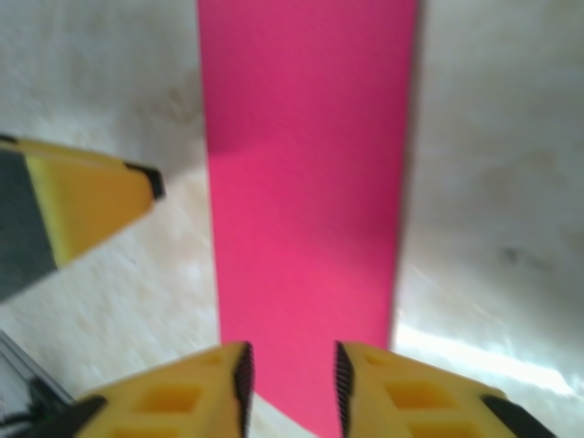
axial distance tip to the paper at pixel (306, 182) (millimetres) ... 72
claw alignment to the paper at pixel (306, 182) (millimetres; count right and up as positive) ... +5, +23
